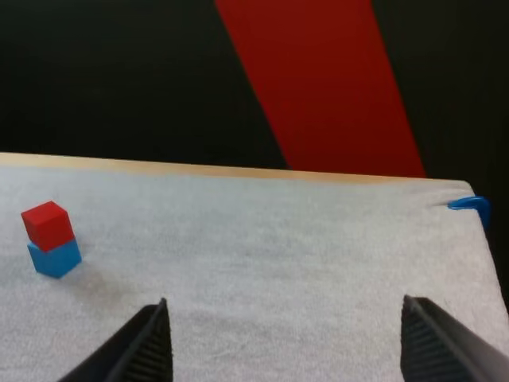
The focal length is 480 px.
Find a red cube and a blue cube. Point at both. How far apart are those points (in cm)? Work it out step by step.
Red cube: pixel (46, 222), depth ≈ 55.5 cm
Blue cube: pixel (53, 263), depth ≈ 57.7 cm
Offset across the image ≈ 4.9 cm
Depth offset = 57.7 − 55.5 = 2.2 cm
Straight-line distance = √(offset across the image² + depth offset²) = √(4.9² + 2.2²) = 5.4 cm
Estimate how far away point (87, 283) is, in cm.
57.6
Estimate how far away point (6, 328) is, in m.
0.52
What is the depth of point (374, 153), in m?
1.05
